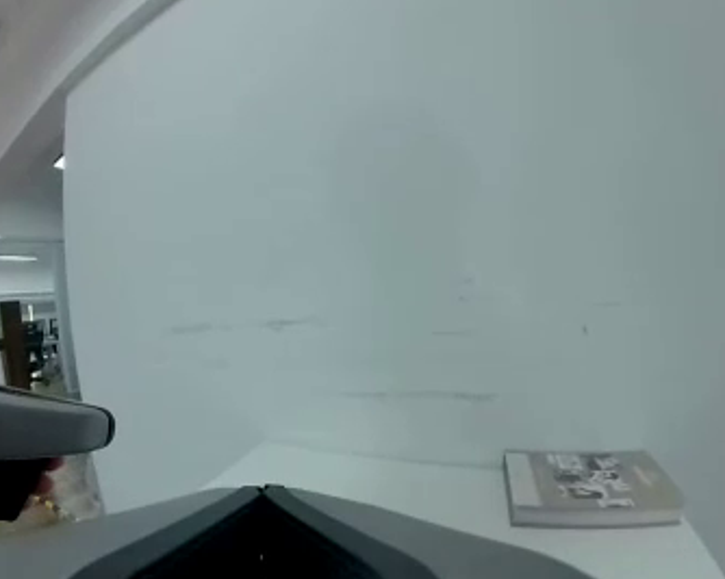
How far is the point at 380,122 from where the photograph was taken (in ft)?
2.014

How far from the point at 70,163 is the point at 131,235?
22.66 inches

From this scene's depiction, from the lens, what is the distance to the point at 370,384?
622mm

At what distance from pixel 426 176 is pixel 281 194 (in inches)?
11.51

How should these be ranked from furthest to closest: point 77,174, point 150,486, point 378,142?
1. point 77,174
2. point 150,486
3. point 378,142

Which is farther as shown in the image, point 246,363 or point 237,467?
point 246,363

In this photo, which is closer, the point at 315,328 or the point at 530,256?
the point at 530,256

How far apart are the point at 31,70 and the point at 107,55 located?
79.4cm

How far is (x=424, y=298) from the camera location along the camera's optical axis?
23.44 inches

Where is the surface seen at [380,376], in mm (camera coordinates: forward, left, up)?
(615, -38, -162)

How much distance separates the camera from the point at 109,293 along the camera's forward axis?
0.855 metres

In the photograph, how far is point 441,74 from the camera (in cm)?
58.0

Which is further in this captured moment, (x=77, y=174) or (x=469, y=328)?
(x=77, y=174)

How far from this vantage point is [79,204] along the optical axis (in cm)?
91.2

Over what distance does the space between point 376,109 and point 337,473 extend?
692 mm

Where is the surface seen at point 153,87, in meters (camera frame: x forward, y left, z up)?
(0.790, 0.585, 0.641)

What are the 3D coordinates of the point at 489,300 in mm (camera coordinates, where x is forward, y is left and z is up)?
(565, -215, -16)

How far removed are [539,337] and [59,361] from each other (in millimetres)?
5340

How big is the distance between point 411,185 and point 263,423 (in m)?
0.591

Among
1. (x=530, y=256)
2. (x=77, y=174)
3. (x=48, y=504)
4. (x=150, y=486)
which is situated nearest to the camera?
(x=530, y=256)

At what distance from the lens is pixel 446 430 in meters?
0.580

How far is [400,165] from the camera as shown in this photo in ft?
1.988

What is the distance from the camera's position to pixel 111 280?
848 millimetres
